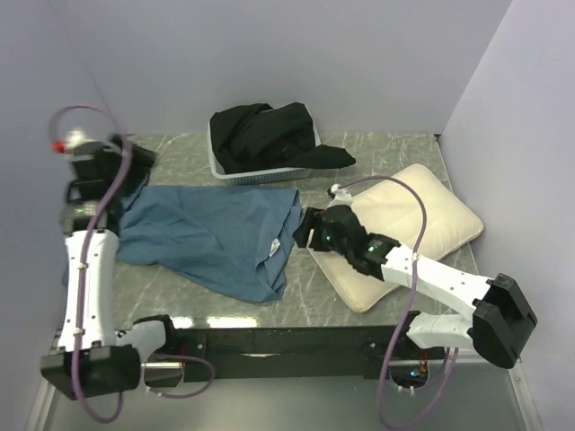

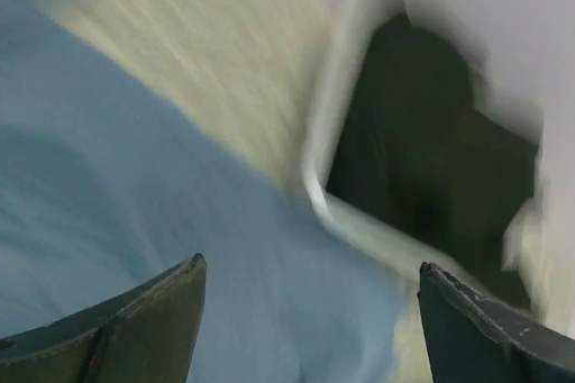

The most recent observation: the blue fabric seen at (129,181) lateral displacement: left: 17 cm
